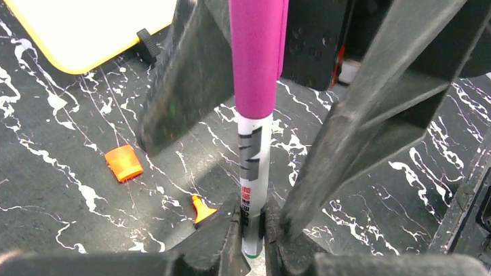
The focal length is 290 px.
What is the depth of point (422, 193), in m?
0.44
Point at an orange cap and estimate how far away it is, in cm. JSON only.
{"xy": [122, 159], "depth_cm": 29.9}
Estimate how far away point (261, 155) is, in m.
0.09
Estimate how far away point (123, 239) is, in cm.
28.6
